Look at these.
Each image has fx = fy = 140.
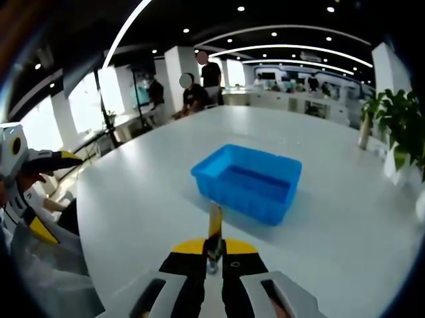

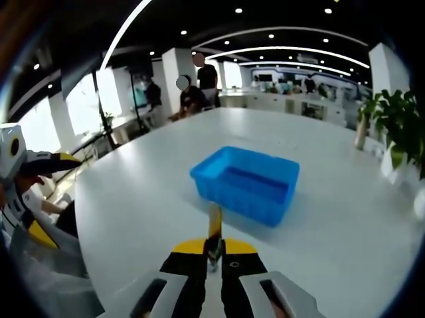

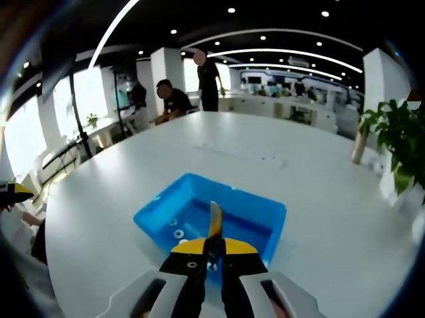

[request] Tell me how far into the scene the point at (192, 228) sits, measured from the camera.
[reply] 0.199 meters
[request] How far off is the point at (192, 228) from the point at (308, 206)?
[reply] 0.211 meters
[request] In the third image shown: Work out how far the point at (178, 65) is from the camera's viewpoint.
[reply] 2.939 meters
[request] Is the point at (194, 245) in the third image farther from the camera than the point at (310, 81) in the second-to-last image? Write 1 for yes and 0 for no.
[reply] 0
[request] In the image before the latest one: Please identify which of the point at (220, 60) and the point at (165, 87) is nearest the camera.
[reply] the point at (165, 87)
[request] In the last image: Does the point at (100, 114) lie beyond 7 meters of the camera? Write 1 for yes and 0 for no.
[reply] 0
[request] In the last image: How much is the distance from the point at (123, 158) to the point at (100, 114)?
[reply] 3.880 meters
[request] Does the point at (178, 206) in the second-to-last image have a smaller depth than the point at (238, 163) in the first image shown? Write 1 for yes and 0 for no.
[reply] 1
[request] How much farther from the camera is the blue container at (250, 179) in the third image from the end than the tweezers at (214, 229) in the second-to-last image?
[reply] 0.196 meters
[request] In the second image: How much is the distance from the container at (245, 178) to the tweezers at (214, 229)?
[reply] 0.217 meters
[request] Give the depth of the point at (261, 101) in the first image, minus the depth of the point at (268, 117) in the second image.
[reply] 1.547 meters
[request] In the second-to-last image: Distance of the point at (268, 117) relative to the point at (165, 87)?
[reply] 4.179 meters
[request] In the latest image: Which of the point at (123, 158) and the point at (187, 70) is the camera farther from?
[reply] the point at (187, 70)
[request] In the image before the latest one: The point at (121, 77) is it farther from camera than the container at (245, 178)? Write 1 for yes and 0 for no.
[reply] 1
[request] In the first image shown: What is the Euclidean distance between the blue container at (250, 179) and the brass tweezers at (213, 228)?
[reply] 0.209 meters
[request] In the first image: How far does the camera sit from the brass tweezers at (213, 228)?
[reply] 0.090 meters
